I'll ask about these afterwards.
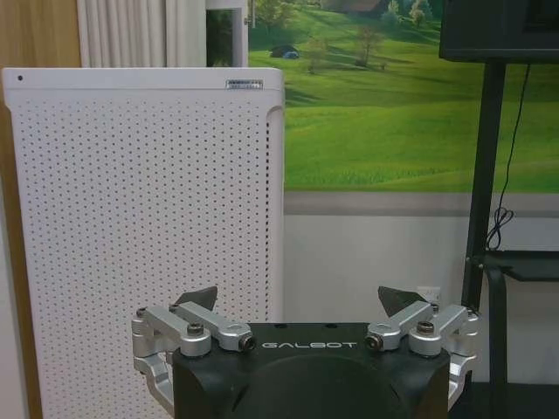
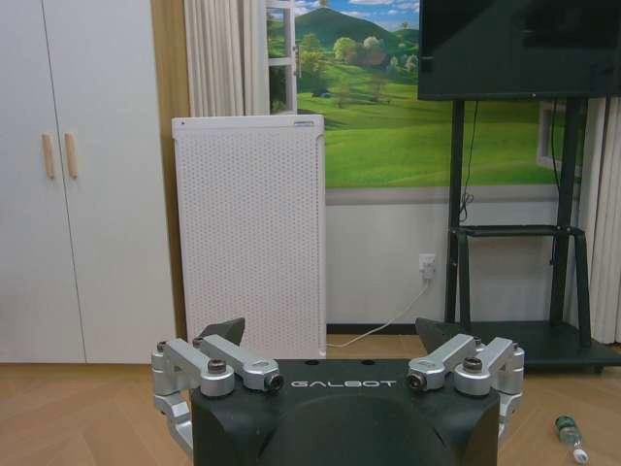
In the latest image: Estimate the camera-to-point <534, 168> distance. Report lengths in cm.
183.4

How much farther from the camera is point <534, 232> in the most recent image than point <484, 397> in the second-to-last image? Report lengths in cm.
44.1

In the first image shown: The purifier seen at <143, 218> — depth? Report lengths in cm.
70.1

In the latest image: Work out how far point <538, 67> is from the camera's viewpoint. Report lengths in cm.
153.1

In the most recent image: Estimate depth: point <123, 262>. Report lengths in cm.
150.9

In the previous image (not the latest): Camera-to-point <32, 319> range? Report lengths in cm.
75.7

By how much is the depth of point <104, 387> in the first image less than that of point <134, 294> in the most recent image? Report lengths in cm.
75.5

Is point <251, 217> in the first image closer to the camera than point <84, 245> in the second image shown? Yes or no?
Yes

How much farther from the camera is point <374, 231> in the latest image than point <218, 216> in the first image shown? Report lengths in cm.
123.6

